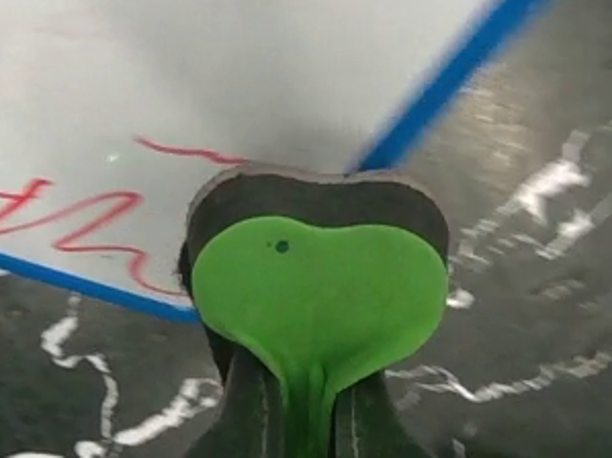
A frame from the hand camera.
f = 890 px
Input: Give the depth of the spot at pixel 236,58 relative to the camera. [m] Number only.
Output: 0.144
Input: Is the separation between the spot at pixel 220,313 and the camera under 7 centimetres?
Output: no
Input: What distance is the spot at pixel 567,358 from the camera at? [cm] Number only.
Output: 21.8
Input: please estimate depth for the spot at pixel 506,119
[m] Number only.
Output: 0.202
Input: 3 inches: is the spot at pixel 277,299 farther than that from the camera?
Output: yes
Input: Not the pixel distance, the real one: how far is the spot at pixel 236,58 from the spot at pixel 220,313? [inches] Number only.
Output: 1.8
